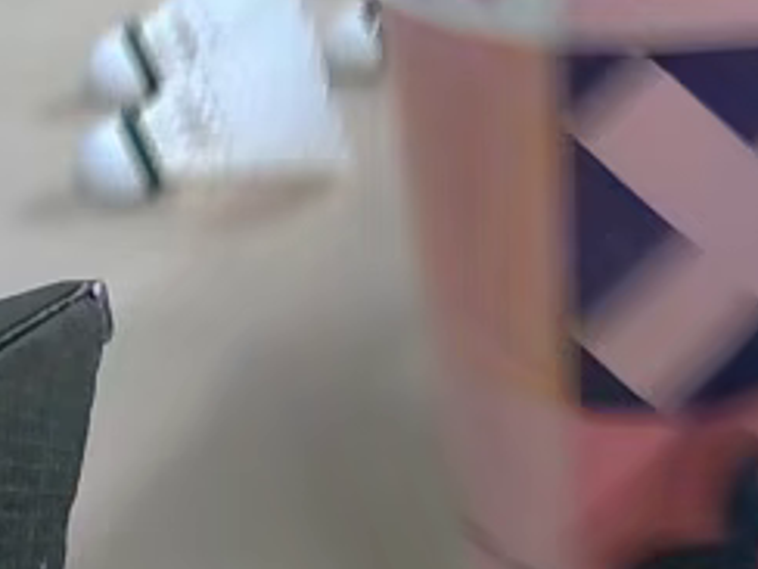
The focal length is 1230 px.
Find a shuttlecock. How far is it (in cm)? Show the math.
Location: (246, 113)
Endpoints: (95, 126), (328, 88)
Size in pixels = √((328 − 95)² + (126 − 88)²) = 236 px
Physical size ≈ 7.6 cm
Depth = focal length × physical size ÷ size in pixels = 1230 × 7.6 ÷ 236 = 39.6 cm
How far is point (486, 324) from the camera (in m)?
0.149
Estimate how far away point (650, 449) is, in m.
0.149
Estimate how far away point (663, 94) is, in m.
0.128
